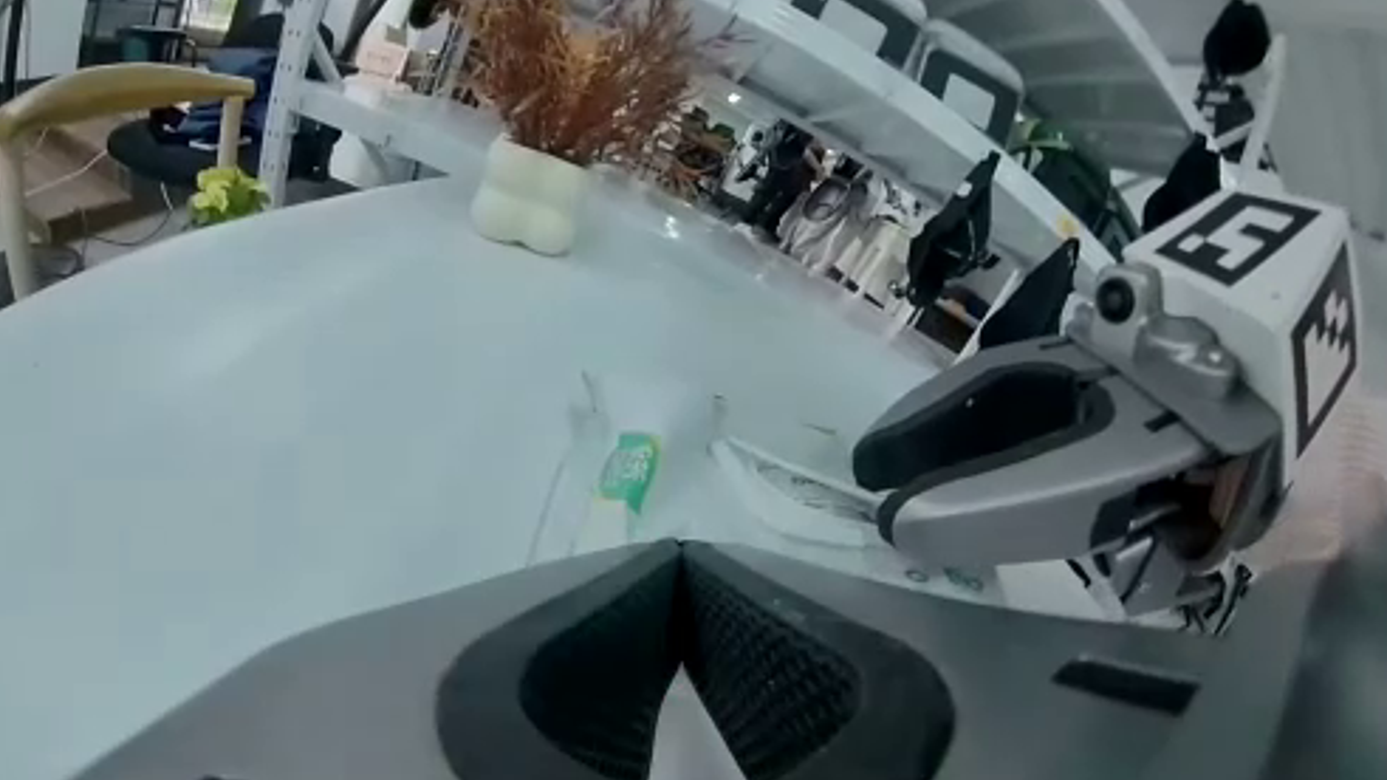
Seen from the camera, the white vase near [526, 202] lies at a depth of 320 millimetres.
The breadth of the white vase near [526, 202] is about 80 millimetres.
